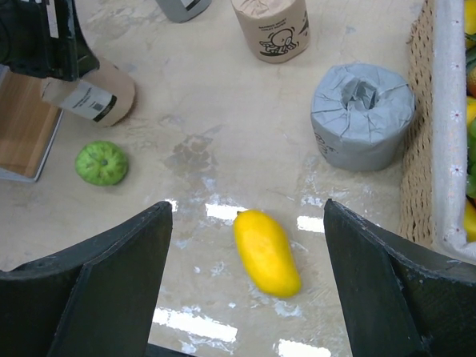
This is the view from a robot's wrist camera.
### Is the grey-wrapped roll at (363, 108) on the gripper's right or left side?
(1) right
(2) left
1

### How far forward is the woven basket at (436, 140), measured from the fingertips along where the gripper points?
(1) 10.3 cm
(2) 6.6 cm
1

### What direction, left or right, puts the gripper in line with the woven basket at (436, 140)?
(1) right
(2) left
1

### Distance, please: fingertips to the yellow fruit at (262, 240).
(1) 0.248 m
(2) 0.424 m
1

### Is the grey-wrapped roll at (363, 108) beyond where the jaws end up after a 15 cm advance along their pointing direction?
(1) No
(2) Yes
2

